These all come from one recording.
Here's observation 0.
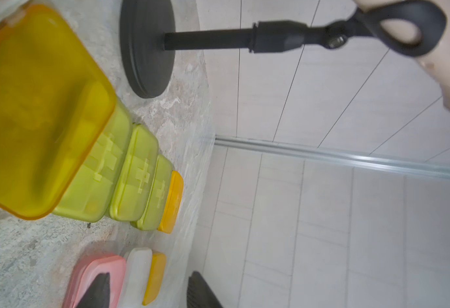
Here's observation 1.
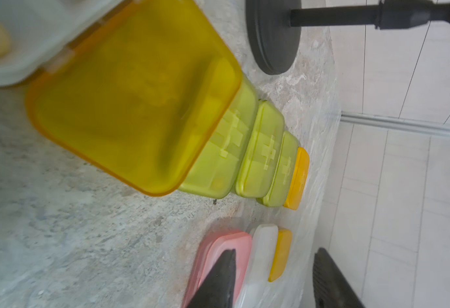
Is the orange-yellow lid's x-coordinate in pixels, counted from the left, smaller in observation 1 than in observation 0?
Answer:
no
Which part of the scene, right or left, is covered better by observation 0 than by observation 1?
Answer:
right
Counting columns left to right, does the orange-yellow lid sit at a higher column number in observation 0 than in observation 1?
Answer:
no
